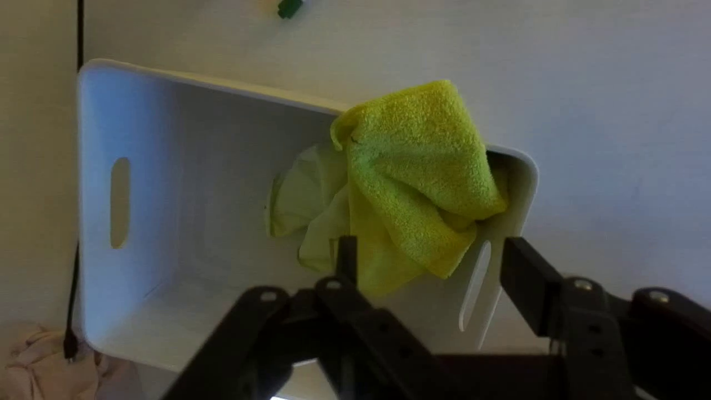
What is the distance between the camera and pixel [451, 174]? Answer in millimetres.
329
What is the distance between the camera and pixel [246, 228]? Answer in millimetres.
532
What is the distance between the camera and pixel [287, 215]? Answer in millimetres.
500
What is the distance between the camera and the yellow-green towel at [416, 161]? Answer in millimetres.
331
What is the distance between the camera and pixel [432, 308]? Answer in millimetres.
532
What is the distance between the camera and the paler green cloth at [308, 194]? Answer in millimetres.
484
